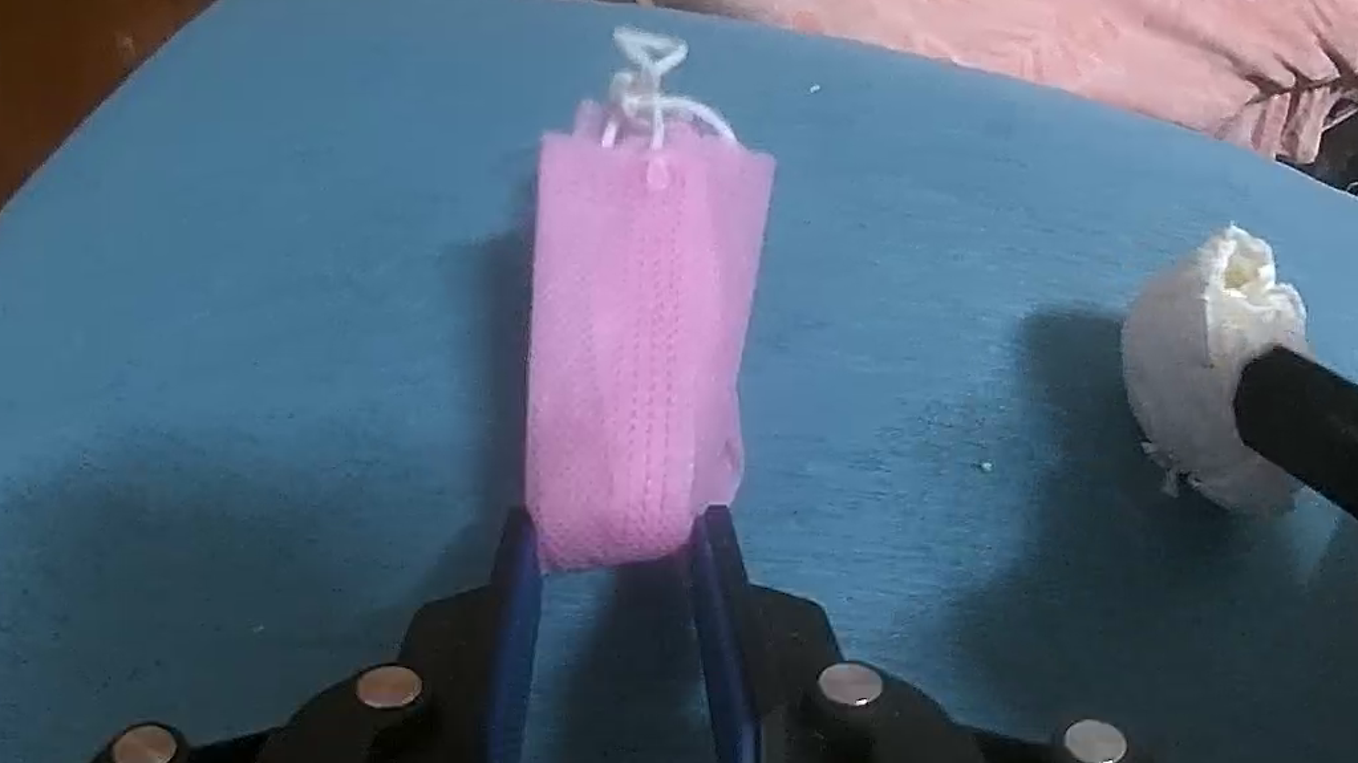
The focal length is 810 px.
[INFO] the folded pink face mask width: 3.6 centimetres.
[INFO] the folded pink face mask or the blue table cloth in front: The folded pink face mask.
